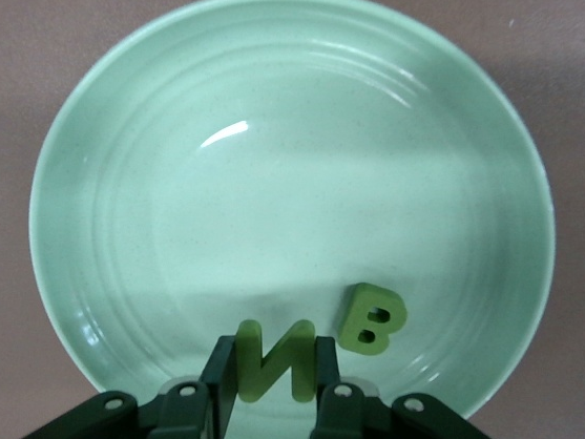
Distance of pixel x=106, y=257 from the lens? No need to be exact. Tell me briefly.
Roughly 7 inches.

What's the z-distance of pixel x=469, y=371 from the camera? No need to be exact. Tell me briefly.
7 inches, roughly.

Pixel x=98, y=96: more than 13 inches from the lens or not?
Nope.

Find the distance between pixel x=285, y=44 and the camera. No need to be exact. Tell me briefly.
It's roughly 6 inches from the lens.

Compute the depth of pixel x=193, y=189 in camera coordinates. No need to be exact. Tell me briefly.
I'd say 7 inches.

Which is nearer to the camera, would you say: pixel x=246, y=418 or pixel x=441, y=246? Tell me briefly.
The closer one is pixel x=441, y=246.

